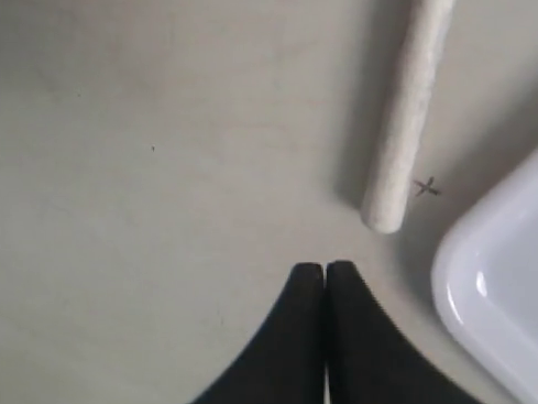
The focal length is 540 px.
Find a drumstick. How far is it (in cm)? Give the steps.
Location: (385, 202)
Opposite edges: (398, 63), (435, 72)
Apparent size = √((435 − 398)² + (72 − 63)²) = 38 px
True size ≈ 1.2 cm
Depth = focal length × true size ÷ apparent size = 540 × 1.2 ÷ 38 = 17.1 cm
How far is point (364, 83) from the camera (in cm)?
18.4
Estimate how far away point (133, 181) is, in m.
0.220
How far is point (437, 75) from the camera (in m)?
0.178
